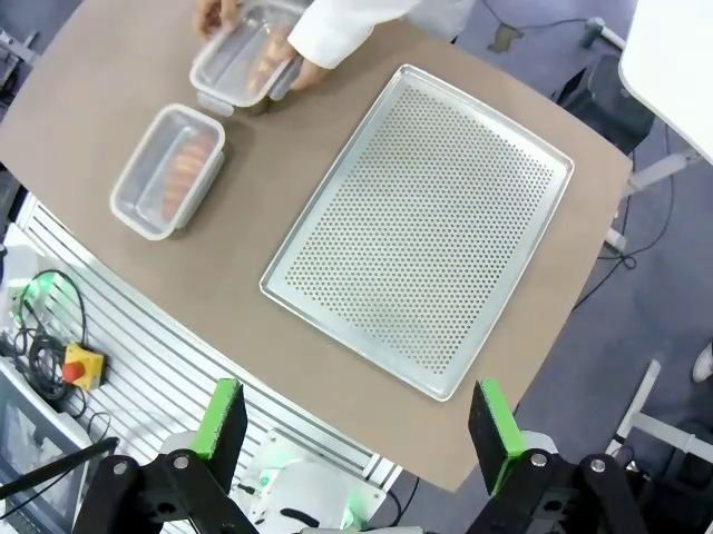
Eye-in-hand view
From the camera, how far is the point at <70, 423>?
68.0 centimeters

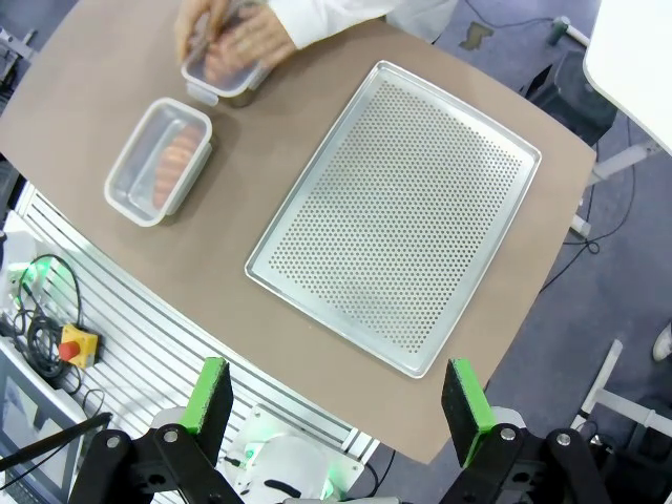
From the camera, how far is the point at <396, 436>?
53.1 centimeters

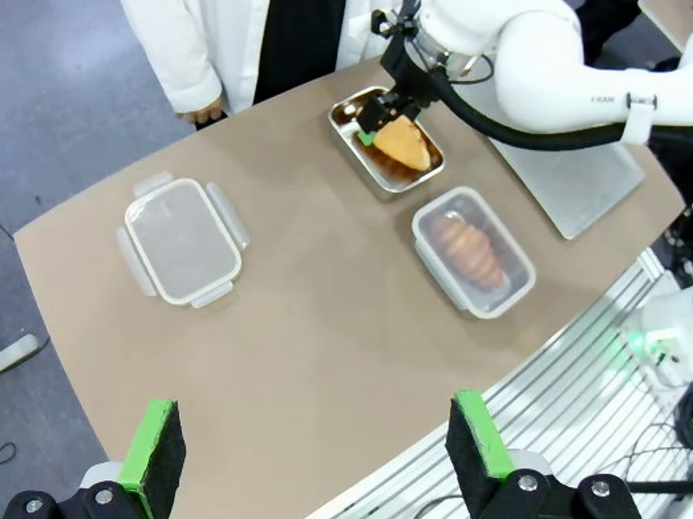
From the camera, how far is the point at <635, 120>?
40.1 centimeters

